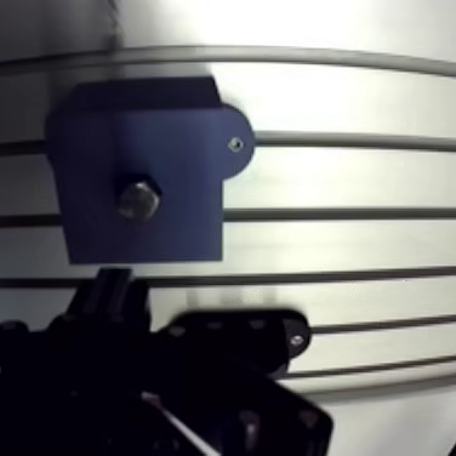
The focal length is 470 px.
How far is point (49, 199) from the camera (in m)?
0.278
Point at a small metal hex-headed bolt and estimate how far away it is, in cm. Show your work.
Pixel: (138, 200)
Edge pixels: (118, 200), (159, 200)
Apparent size = 159 - 118 = 41 px
Actual size ≈ 1.7 cm
Depth = focal length * actual size / apparent size = 470 * 1.7 / 41 = 19.5 cm
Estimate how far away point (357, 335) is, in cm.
34.6
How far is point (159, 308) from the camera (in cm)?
32.6
